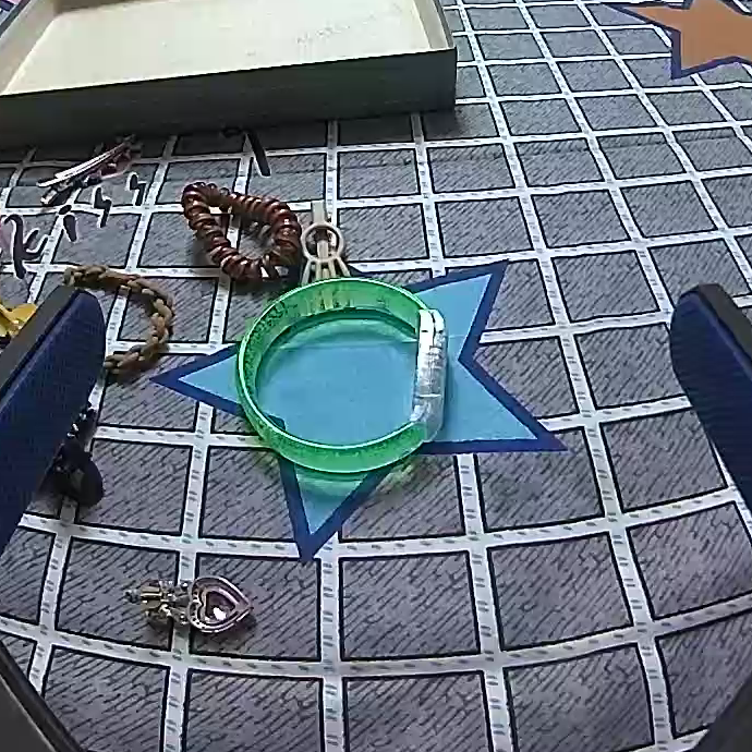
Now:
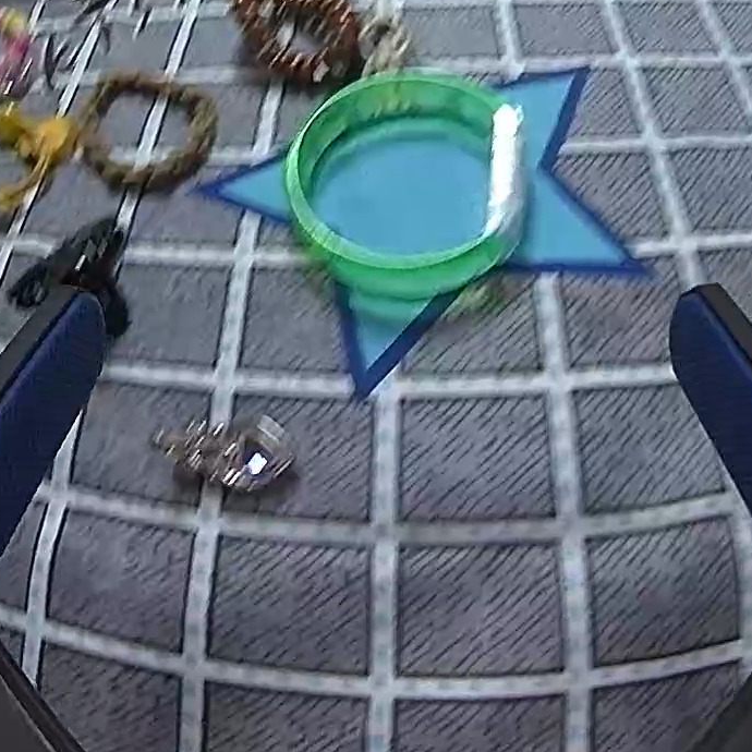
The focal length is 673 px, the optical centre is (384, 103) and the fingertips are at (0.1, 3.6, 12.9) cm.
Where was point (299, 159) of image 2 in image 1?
[247, 354]
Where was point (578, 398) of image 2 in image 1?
[495, 554]
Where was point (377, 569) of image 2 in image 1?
[326, 698]
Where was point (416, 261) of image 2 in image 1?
[352, 442]
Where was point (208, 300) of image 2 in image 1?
[172, 476]
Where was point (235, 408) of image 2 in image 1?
[199, 567]
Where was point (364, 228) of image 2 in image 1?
[306, 415]
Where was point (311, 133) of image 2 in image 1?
[257, 331]
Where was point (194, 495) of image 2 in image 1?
[166, 639]
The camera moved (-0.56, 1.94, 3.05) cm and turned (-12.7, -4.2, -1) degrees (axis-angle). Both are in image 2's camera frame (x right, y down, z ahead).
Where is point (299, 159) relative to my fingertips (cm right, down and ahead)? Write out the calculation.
In image 1: (247, 354)
Lens distortion: too large to triangulate
Estimated depth ≈ 20.3 cm
Right of the camera = (x − centre x) × depth / focal length = (299 − 384) × 20.3 / 673 = -2.6 cm
Down from the camera = (y − centre y) × depth / focal length = (159 − 103) × 20.3 / 673 = 1.7 cm
Offset = (right, down, depth) − fingertips = (-2.6, 1.7, 20.3) − (0.1, 3.6, 12.9) = (-2.7, -1.9, 7.4) cm
Would closing now pinch that exact spot? no
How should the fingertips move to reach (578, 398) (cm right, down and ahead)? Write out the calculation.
In image 1: (495, 554)
Lens distortion: noticeable, but triangulation still works here
Without the rotation = (495, 554) rotated by (12.7, 4.2, 1) degrees = (525, 369)
Parallax in x = 525 − 578 = -53 px
Pixels from centre = 525 − 384 = 141 px
Depth = (focal length × move right − pixels from centre × move ahead) / parallax = (673 × (-0.56) − 141 × 3.05) / (-53) = (-376.88 − 430.05) / (-53) = -806.93 / (-53) = 15.2 cm
Right of the camera ≈ 4.9 cm
Down from the camera ≈ 7.4 cm
Offset = (right, down, depth) − fingertips = (4.9, 7.4, 15.2) − (0.1, 3.6, 12.9) = (4.8, 3.8, 2.3) cm
Would closing now pinch that exact spot? no
